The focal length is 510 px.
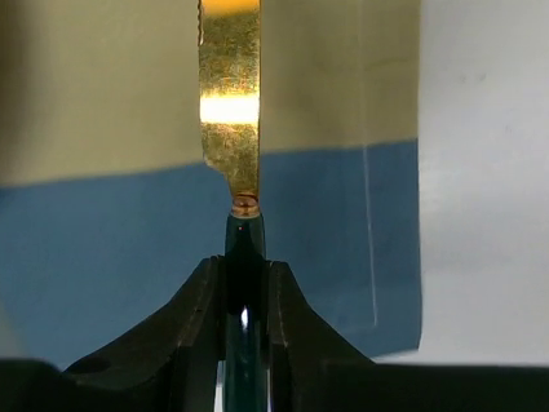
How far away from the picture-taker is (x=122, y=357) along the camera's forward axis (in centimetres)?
7.9

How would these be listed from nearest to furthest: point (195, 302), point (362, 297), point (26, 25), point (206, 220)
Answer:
point (195, 302) < point (26, 25) < point (206, 220) < point (362, 297)

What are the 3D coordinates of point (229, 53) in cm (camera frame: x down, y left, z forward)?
(-3.4, 1.0, 11.3)

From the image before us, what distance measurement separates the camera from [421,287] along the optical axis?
217 millimetres

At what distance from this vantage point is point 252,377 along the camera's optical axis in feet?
0.448

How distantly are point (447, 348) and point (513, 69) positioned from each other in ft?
0.418

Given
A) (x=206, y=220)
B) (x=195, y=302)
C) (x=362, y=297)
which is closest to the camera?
(x=195, y=302)

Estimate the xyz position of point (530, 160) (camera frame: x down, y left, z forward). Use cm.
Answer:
(-1.7, -9.8, 19.5)

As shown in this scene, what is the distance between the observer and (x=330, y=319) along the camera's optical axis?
220 millimetres

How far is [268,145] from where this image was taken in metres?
0.183

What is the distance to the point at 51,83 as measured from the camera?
0.166m

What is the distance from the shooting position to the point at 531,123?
0.618 ft

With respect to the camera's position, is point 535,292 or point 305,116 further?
point 535,292

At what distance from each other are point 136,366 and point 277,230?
0.127 meters

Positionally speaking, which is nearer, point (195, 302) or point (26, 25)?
point (195, 302)

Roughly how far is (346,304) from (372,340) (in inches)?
0.98

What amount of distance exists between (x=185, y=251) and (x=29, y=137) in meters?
0.070

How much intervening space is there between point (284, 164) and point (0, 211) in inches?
4.20

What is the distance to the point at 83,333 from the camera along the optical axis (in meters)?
0.213

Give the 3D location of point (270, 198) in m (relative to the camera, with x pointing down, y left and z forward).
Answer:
(-0.003, 0.002, 0.192)

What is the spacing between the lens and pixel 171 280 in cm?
20.5

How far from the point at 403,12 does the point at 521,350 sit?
0.553ft
